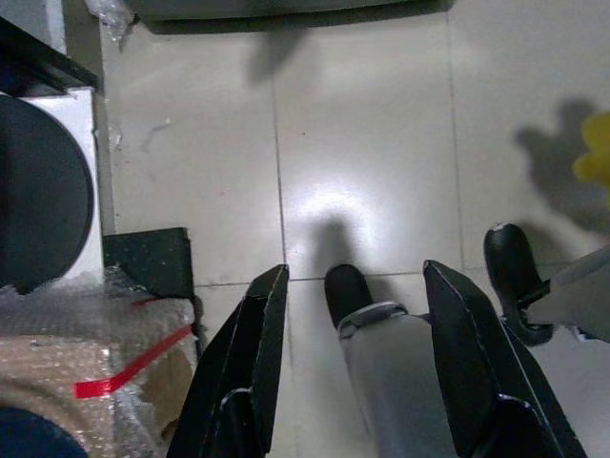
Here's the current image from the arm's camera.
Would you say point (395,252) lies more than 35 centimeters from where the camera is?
Yes.
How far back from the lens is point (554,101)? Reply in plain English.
I'd estimate 59.6 centimeters.
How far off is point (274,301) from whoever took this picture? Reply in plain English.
The camera is 9.7 centimeters from point (274,301).
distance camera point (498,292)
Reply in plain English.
Estimated at 60.1 centimeters.
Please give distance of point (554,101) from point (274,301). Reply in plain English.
Somewhere around 67.2 centimeters.
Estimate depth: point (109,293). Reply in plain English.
Maybe 58.0 centimeters.
